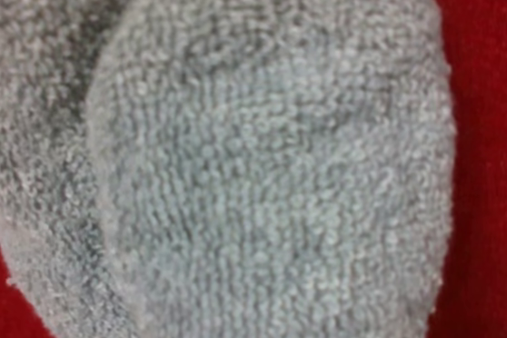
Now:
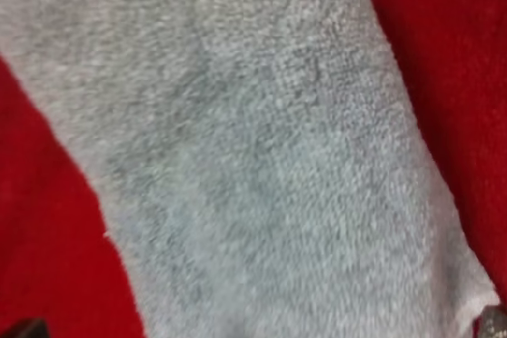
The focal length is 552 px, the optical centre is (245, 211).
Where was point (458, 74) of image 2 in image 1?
[485, 56]
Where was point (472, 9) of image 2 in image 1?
out of view
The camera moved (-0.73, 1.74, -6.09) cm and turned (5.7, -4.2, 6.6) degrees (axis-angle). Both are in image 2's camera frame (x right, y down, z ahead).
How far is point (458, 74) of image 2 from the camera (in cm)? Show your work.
In image 1: (485, 56)
Lens distortion: small
Corrected for the turn = (485, 56) rotated by (-5.7, 4.2, -6.6) degrees = (511, 81)
Disparity in x = 511 - 458 = 53 px
Pixels from centre = 511 - 245 = 266 px
Depth = (focal length · move right - pixels from centre · move ahead) / disparity = (552 · (-0.73) - 266 · (-6.09)) / 53 = (-402.96 - (-1619.94)) / 53 = 1216.98 / 53 = 23.0 cm
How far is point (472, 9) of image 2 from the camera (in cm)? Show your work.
In image 1: out of view, so can't triangulate
Depth by eye ≈ 22.6 cm
